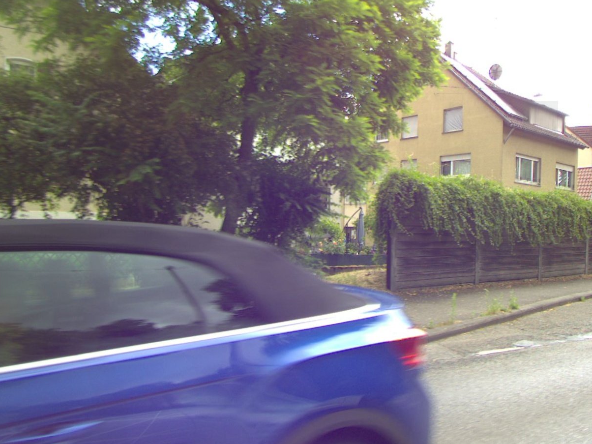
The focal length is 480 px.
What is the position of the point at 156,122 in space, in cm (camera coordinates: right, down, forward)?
(-178, -122, 630)

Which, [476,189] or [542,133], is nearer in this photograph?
[476,189]

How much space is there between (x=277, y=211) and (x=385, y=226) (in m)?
3.23

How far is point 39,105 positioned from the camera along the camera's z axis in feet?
21.8

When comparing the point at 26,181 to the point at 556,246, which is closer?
the point at 26,181

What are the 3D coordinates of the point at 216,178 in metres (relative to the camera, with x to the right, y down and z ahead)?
(-1.14, -0.60, 7.06)

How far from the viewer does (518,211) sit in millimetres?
12644

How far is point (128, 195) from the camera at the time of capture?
7.34 m

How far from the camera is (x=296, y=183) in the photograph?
30.5 feet

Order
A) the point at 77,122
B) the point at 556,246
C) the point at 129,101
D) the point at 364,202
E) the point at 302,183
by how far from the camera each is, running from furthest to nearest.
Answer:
1. the point at 556,246
2. the point at 364,202
3. the point at 302,183
4. the point at 129,101
5. the point at 77,122

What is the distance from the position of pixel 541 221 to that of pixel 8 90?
41.8ft

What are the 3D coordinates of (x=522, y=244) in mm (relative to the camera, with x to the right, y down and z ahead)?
(6435, 614, 13455)

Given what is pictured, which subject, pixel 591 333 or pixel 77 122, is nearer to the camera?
pixel 77 122

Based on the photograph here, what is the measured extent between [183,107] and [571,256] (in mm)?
14012

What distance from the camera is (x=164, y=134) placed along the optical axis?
20.1 ft

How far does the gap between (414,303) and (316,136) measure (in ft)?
12.5

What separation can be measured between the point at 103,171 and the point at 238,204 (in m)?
2.25

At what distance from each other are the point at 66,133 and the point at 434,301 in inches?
212

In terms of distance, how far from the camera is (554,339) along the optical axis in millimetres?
6837

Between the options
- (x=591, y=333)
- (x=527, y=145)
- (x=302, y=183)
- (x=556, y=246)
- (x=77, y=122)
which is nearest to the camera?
(x=77, y=122)

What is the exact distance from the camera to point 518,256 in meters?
13.3

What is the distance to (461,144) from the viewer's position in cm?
2607

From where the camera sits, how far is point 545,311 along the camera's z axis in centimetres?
868
